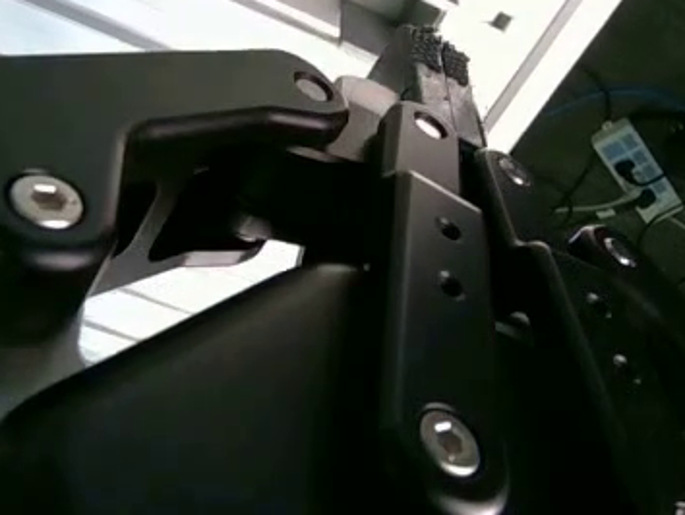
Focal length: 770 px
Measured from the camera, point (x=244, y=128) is 0.11 m away.
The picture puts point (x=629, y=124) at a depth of 1.29 m.
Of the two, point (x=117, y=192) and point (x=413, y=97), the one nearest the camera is point (x=117, y=192).
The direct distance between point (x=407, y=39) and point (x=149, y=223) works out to 0.09 m.
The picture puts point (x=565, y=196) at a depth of 1.41 m.
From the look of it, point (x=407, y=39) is 0.17 m from the camera.
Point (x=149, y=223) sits 0.10 m from the camera.
